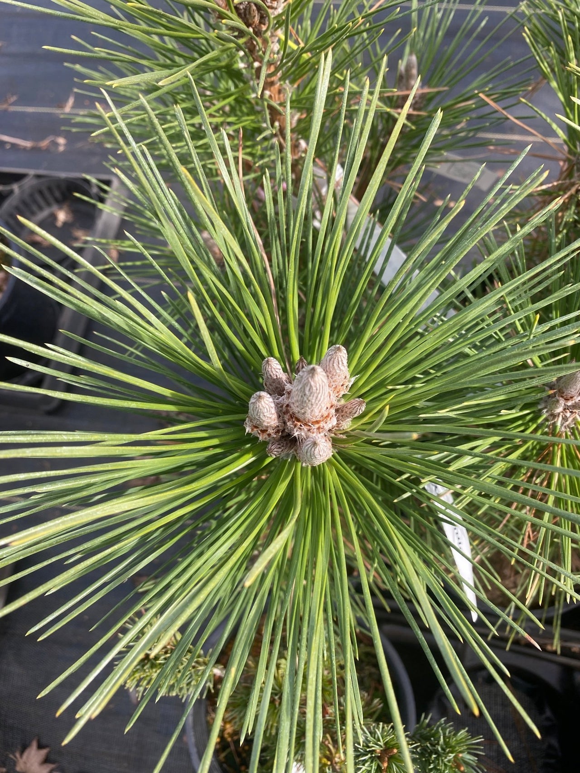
Could you work out the distance between the bud cluster located at (303, 407) and the white plant tag located at (456, 539)? A rough figure will do. Say it as you would aloud. Thirteen centimetres
How far away from the viewer does the white plant tag located at (456, 539) sit? A rough figure will do. Say it as you would aloud. Thirty centimetres
Camera-to-pale brown bud located at (310, 394) range? A rough figure will do. Say it as you would aloud. Twenty-one centimetres
3 centimetres wide hole, the pale brown bud located at (310, 394) pass or not
Return a boolean. True
Width across the bud cluster located at (303, 407), please. A rough figure will do. Say it as you would aloud. Four centimetres
the depth at the bud cluster located at (303, 407)? A rough figure will do. Say it as you would aloud. Twenty-one centimetres
